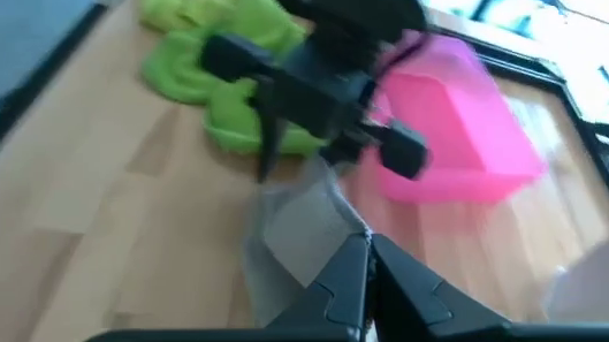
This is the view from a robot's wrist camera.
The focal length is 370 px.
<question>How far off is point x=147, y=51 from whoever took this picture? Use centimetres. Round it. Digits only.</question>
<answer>46</answer>
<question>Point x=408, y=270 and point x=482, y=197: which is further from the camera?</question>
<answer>point x=482, y=197</answer>
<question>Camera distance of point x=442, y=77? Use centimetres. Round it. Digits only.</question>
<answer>55</answer>
